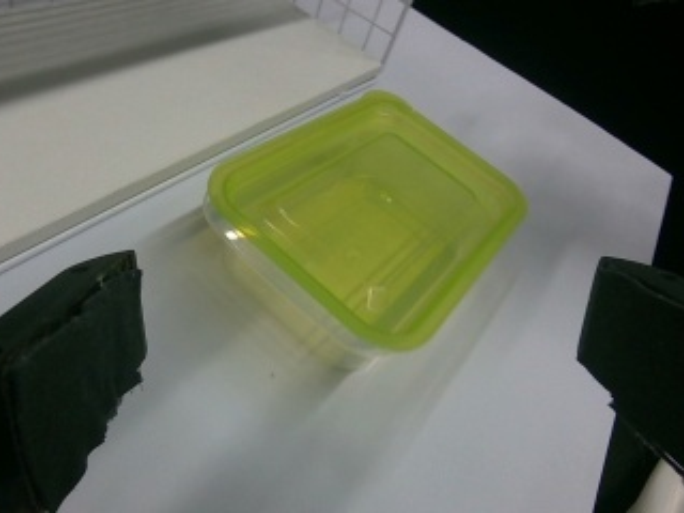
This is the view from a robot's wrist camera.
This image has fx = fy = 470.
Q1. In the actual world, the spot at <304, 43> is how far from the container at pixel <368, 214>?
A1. 6.6 in

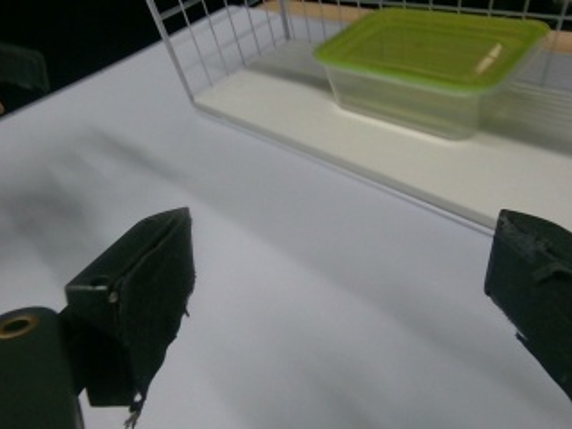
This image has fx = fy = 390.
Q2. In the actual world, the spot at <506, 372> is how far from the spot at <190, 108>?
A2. 14.9 in

